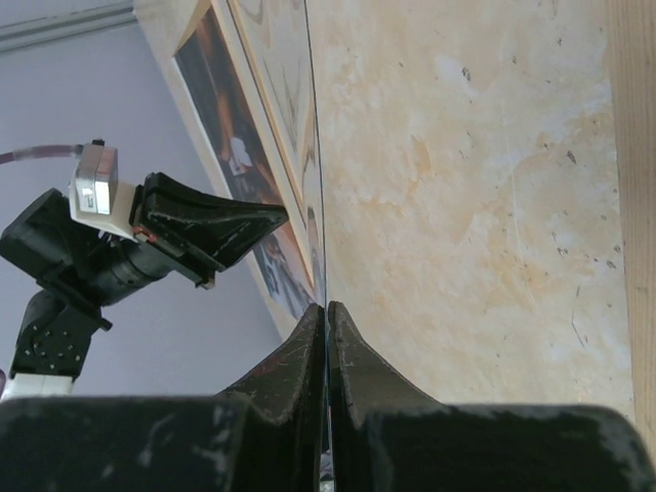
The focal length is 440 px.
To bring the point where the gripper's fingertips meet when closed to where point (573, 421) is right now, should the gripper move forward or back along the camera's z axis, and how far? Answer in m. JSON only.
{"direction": "back", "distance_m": 0.117}

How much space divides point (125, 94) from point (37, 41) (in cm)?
16.4

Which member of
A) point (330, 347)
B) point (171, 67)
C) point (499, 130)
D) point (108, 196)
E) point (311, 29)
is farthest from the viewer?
point (171, 67)

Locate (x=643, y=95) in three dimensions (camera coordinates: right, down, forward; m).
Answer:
(0.092, -0.044, 0.126)

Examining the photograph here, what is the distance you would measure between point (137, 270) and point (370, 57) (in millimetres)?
292

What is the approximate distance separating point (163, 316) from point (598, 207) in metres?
0.848

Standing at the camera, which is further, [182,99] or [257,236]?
[182,99]

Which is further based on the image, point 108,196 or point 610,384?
point 108,196

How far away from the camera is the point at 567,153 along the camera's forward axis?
0.157 metres

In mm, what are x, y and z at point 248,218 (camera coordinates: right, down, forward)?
(-72, -25, 405)

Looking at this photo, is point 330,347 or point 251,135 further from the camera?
point 251,135

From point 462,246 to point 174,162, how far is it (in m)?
0.767

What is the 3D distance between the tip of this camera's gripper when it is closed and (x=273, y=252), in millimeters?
476

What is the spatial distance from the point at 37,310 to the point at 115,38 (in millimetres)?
648

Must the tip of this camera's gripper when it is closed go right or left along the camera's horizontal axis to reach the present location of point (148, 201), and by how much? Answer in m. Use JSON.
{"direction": "left", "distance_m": 0.152}

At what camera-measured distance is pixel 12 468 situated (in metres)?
0.030

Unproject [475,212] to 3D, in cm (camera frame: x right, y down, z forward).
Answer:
(7.2, -1.6, 21.4)

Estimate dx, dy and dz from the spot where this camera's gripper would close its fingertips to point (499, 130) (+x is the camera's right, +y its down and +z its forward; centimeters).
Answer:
(7.1, -6.9, 3.1)

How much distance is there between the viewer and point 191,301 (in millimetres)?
894

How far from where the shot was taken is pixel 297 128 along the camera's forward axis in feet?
1.217

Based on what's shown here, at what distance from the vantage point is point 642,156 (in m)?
0.133

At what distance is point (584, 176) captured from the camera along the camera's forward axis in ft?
0.505

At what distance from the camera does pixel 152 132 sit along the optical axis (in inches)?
34.27

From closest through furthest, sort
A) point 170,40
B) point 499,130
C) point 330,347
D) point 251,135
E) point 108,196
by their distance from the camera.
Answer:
point 330,347 < point 499,130 < point 108,196 < point 251,135 < point 170,40

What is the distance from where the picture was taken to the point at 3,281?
2.585ft

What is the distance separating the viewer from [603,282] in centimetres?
16.5

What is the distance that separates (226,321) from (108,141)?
41.4cm
